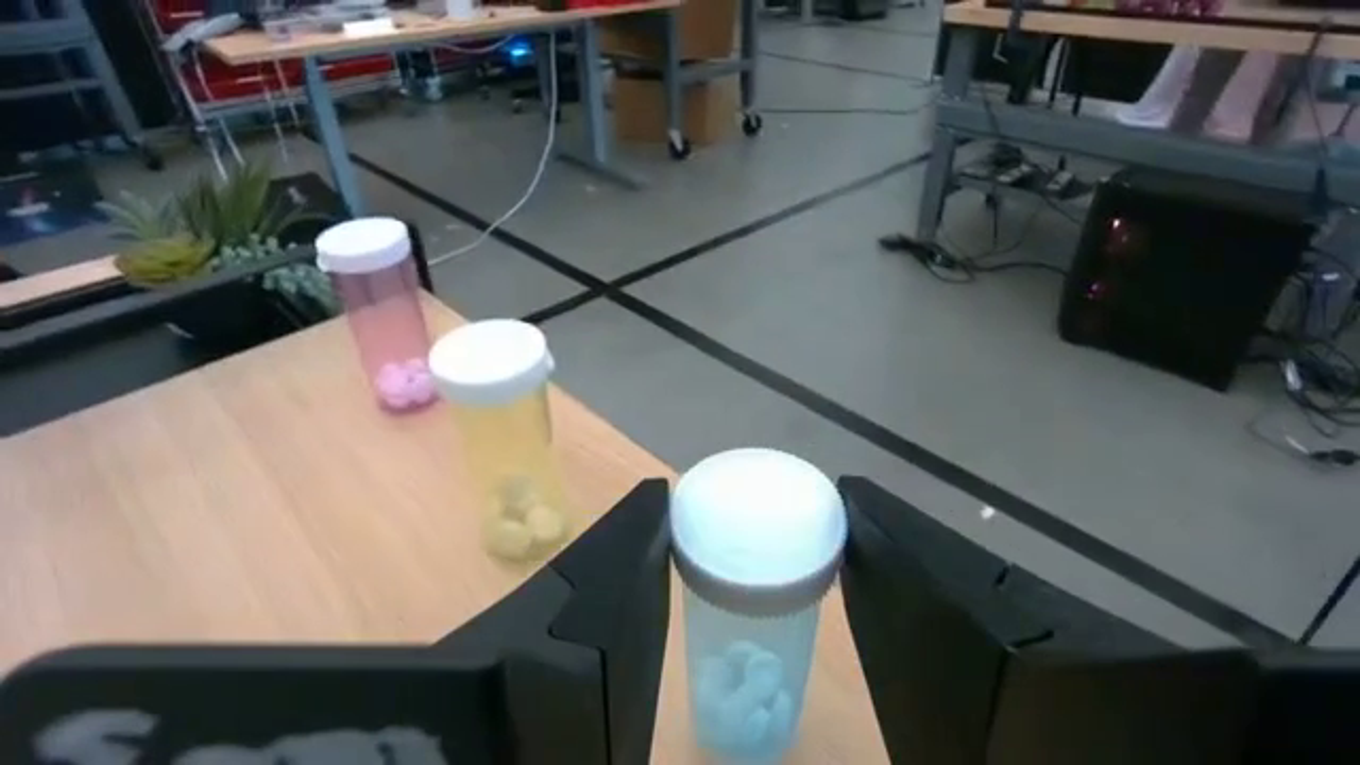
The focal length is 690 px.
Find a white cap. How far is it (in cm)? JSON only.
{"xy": [494, 364], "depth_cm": 15.3}
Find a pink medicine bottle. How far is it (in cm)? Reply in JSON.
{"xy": [366, 262], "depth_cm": 20.4}
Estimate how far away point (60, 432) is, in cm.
23.2
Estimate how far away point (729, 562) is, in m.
0.096
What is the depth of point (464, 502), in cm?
20.4
